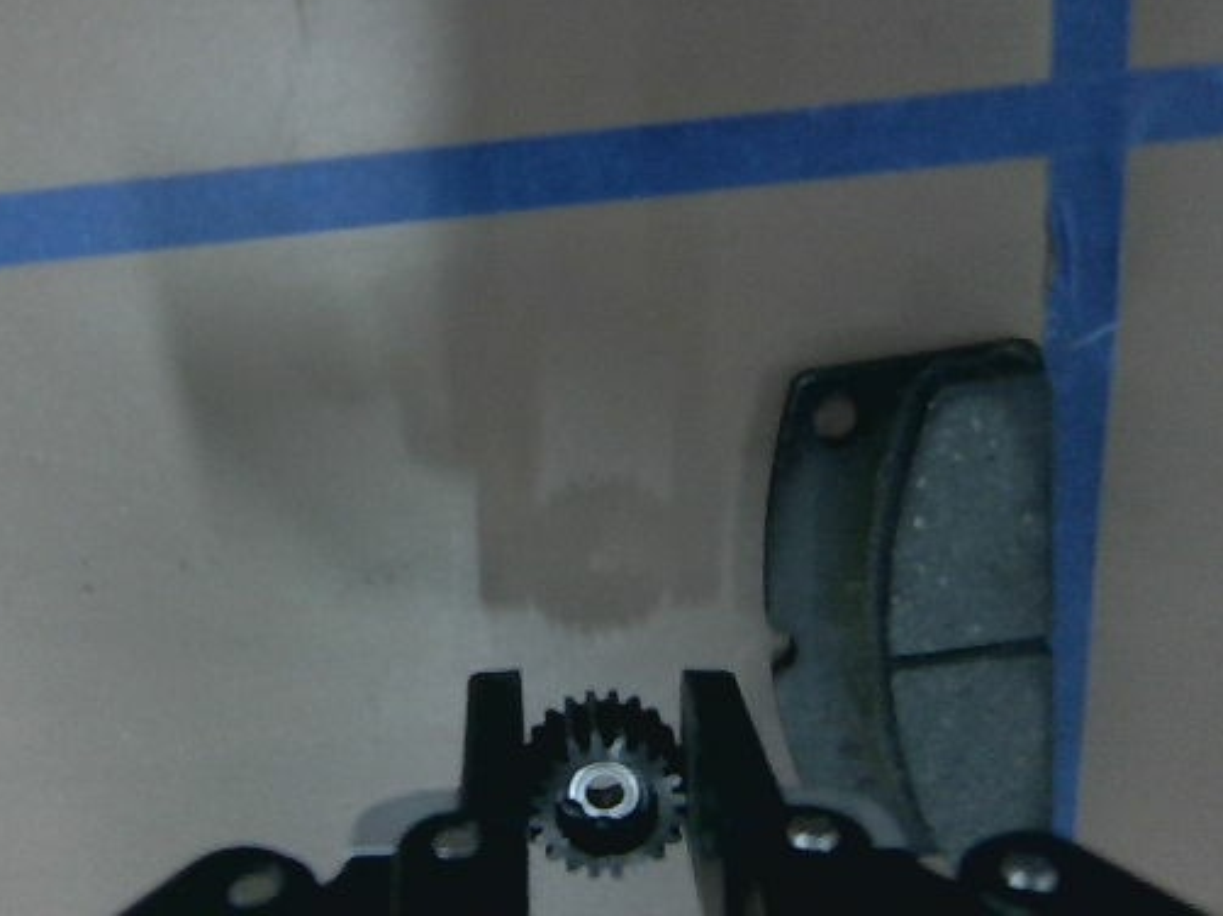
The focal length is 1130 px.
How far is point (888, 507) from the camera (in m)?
0.161
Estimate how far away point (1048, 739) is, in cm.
17.3
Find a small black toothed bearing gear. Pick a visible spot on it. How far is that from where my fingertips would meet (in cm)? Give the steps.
Where the fingertips would meet: at (600, 741), depth ≈ 16.0 cm
Small black toothed bearing gear: at (600, 751), depth ≈ 14.9 cm
Ahead = object depth − fingertip depth = 14.9 − 16.0 = -1.1 cm
Right of the fingertips ≈ -0.1 cm
Down from the fingertips ≈ -0.2 cm
Straight-line distance = √(ahead² + right² + down²) = √((-1.1)² + (-0.1)² + (-0.2)²) = 1.1 cm
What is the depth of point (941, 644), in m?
0.166
